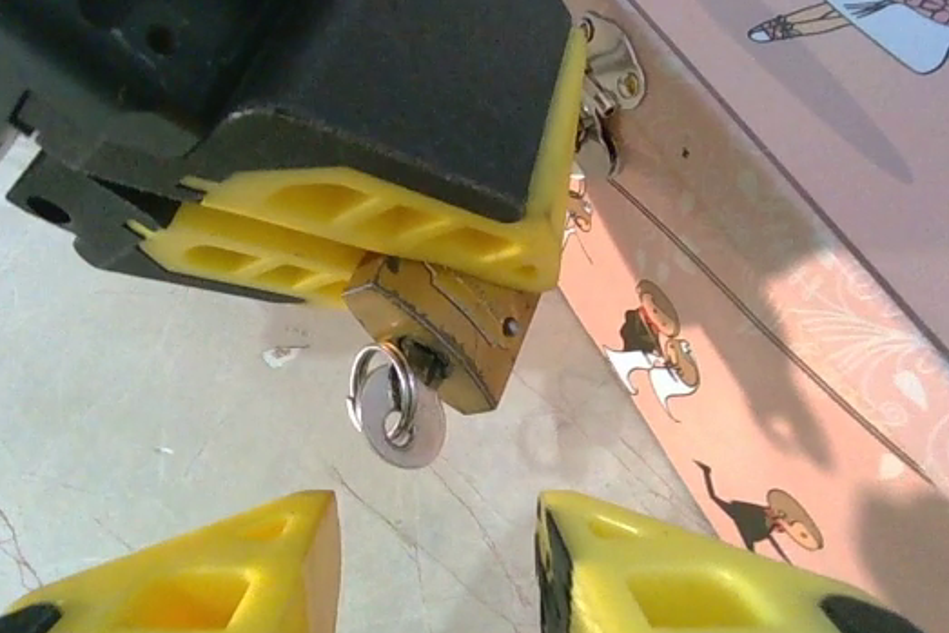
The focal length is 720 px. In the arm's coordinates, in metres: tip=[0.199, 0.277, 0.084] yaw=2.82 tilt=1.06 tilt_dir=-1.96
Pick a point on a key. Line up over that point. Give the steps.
Key: at (400, 418)
Going straight down, the gripper lands at: (400, 612)
Gap right in the picture ~ -0.004 m
Gap up in the picture ~ 0.020 m
Picture right, in the arm's axes = (cos(yaw), sin(yaw)) = (cos(2.82), sin(2.82)) = (-0.949, 0.316)
Picture up, in the arm's axes = (-sin(yaw), cos(yaw)) = (-0.316, -0.949)
Move = gap right * picture right + gap up * picture up = -0.004 * (-0.949, 0.316) + 0.020 * (-0.316, -0.949) = (-0.003, -0.020) m
Target = tip + move = (0.199, 0.277) + (-0.003, -0.020) = (0.196, 0.257) m
Length of the move = sqrt((-0.003)**2 + (-0.020)**2) = 0.02022 m
Lined up already (within 0.02 m)? 0.02022 >= 0.02, so no
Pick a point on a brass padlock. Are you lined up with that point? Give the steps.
Brass padlock: at (445, 331)
Going straight down, the gripper lands at: (400, 612)
Gap right in the picture ~ 0.001 m
Gap up in the picture ~ 0.028 m
Picture right, in the arm's axes = (cos(yaw), sin(yaw)) = (cos(2.82), sin(2.82)) = (-0.949, 0.316)
Picture up, in the arm's axes = (-sin(yaw), cos(yaw)) = (-0.316, -0.949)
Move = gap right * picture right + gap up * picture up = 0.001 * (-0.949, 0.316) + 0.028 * (-0.316, -0.949) = (-0.010, -0.026) m
Target = tip + move = (0.199, 0.277) + (-0.010, -0.026) = (0.189, 0.251) m
Length of the move = sqrt((-0.010)**2 + (-0.026)**2) = 0.028 m
Lined up (within 0.02 m)? 0.028 >= 0.02, so no
